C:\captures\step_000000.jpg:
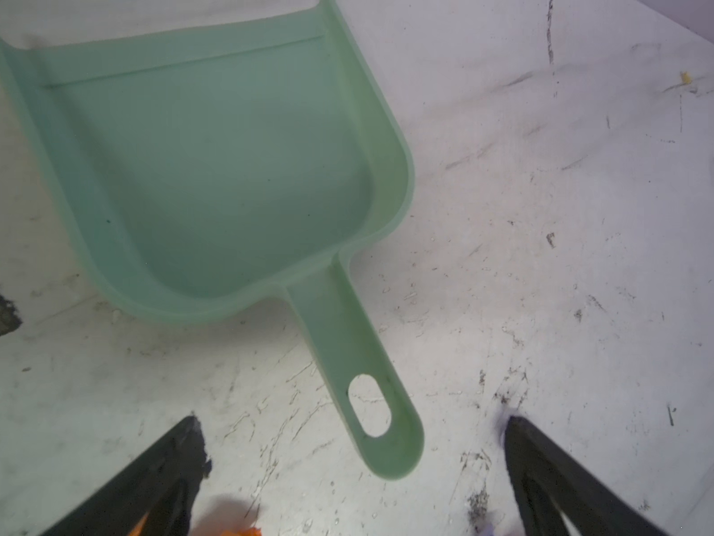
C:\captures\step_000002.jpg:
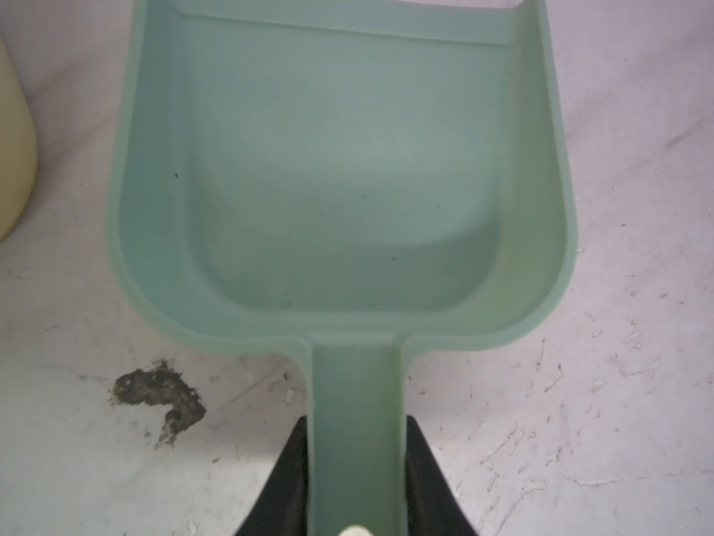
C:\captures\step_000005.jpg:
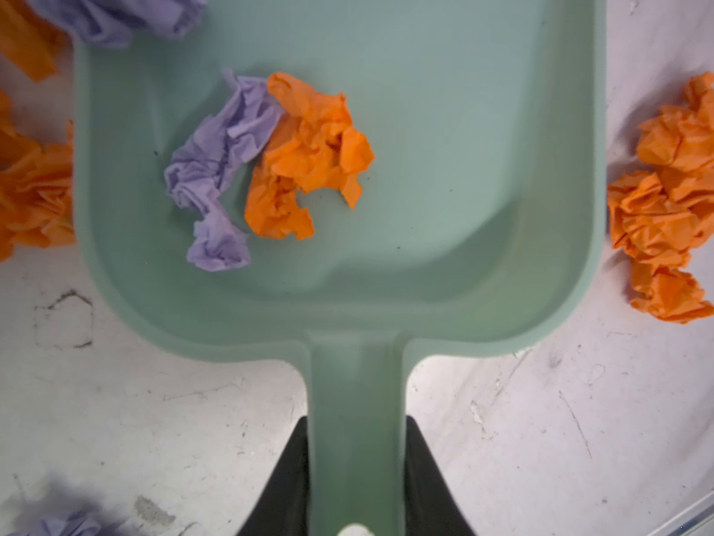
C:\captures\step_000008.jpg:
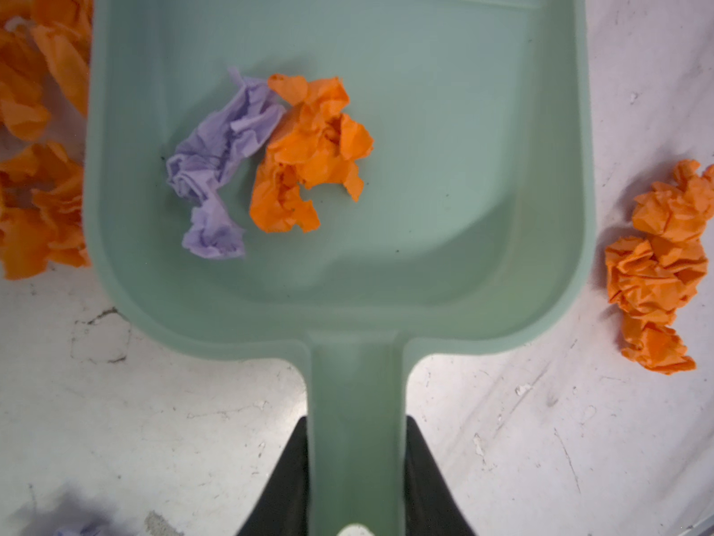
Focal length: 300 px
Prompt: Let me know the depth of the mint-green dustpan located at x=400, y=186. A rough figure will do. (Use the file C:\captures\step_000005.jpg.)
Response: In camera coordinates, the mint-green dustpan located at x=400, y=186 has a depth of 11 cm.

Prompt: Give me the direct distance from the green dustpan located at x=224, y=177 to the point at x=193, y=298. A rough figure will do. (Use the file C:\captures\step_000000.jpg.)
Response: Going straight from the green dustpan located at x=224, y=177 to the point at x=193, y=298 covers 6 cm.

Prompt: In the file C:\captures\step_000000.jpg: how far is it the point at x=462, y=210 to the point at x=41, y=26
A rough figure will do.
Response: Between the point at x=462, y=210 and the point at x=41, y=26, the distance is 22 cm.

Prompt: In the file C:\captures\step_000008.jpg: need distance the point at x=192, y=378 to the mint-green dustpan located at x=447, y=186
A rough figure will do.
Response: The straight-line distance between the point at x=192, y=378 and the mint-green dustpan located at x=447, y=186 is 12 cm.

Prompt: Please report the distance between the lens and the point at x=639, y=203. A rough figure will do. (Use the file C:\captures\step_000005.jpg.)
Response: Along the camera's viewing axis, the point at x=639, y=203 is 11 cm out.

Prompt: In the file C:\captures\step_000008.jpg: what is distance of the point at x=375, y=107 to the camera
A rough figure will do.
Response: By my estimate, the point at x=375, y=107 is 11 cm from the camera.

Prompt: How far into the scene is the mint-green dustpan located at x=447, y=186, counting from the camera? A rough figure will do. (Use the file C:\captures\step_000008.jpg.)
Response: The mint-green dustpan located at x=447, y=186 sits 11 cm from the camera.

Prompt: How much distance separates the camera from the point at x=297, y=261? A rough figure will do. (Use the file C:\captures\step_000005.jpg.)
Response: Relative to the camera, the point at x=297, y=261 sits at a depth of 11 cm.

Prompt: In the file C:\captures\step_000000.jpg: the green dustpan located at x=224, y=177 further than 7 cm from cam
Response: Yes.

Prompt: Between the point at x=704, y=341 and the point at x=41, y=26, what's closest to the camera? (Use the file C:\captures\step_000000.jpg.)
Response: Comparing the point at x=704, y=341 and the point at x=41, y=26, the smaller distance from the camera belongs to the point at x=41, y=26.

